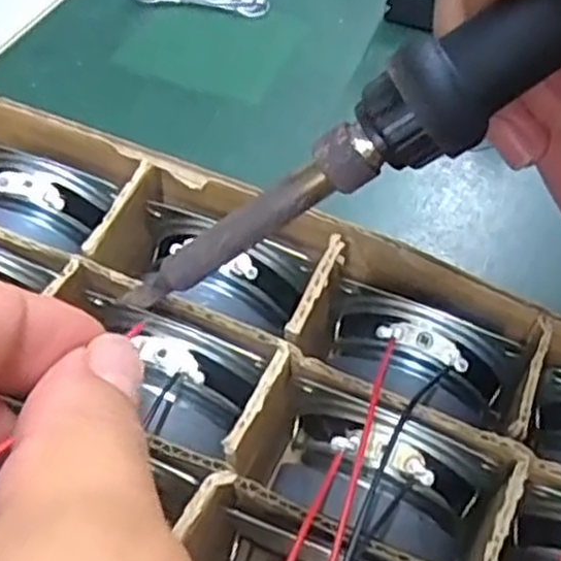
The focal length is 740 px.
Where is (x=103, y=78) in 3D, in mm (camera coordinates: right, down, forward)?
(-71, -81, 299)

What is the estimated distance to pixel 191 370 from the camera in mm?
173

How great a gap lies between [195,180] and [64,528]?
0.116 m

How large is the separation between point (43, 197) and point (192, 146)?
0.299 ft

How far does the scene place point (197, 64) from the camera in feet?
1.005

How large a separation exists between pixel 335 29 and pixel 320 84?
1.85 inches

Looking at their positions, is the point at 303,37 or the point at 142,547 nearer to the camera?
the point at 142,547

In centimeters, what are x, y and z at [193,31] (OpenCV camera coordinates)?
(-3.8, -10.9, 31.9)

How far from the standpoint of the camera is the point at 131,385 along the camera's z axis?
0.149 m

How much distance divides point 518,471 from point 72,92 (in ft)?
0.727

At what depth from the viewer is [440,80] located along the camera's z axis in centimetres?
12.7

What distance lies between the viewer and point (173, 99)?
295mm

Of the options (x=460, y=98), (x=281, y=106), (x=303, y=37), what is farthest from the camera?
(x=303, y=37)

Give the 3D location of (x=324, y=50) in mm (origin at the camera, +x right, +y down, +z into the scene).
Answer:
(19, -100, 313)

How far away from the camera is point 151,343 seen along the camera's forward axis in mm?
176

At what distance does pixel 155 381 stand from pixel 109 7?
211 mm

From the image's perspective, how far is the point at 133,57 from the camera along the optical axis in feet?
1.003

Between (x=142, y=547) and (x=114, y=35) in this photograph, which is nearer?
(x=142, y=547)

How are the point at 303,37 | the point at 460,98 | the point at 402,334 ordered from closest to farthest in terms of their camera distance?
the point at 460,98
the point at 402,334
the point at 303,37

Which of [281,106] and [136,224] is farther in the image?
[281,106]

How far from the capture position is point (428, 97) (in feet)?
0.414

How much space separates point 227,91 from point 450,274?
0.495 ft

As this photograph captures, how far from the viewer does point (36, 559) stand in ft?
0.311
